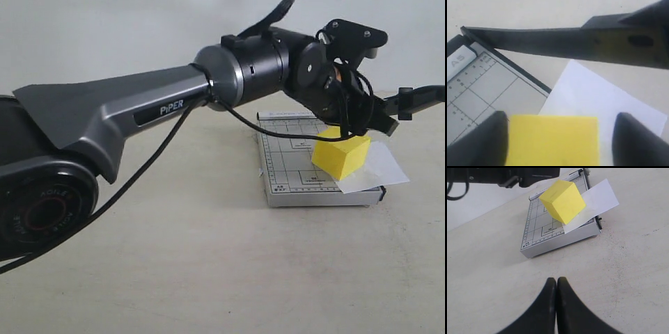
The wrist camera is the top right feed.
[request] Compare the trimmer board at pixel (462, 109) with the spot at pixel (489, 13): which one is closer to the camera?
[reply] The trimmer board at pixel (462, 109)
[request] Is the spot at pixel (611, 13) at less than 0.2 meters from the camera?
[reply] No
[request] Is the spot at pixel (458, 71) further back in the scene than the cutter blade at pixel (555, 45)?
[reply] Yes
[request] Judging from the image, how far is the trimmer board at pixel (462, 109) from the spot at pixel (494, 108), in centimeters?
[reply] 3 centimeters
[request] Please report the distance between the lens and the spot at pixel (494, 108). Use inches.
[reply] 10 inches
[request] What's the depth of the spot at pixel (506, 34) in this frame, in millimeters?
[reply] 222 millimeters
